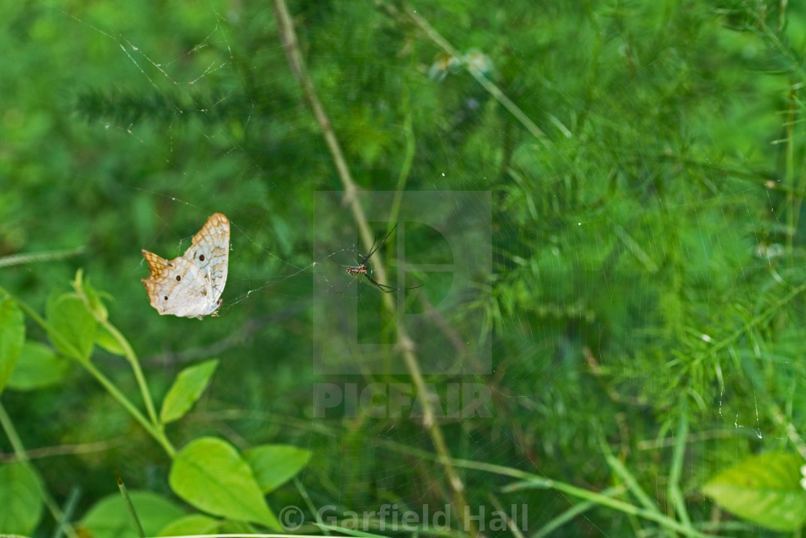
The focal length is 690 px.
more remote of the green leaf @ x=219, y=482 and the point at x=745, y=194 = The point at x=745, y=194.
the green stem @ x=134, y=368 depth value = 19.4cm.
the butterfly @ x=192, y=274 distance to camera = 18.4cm.
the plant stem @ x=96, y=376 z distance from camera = 19.7cm.
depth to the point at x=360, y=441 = 26.1cm.
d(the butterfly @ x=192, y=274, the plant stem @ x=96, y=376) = 4.4cm.
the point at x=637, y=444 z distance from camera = 25.7cm.
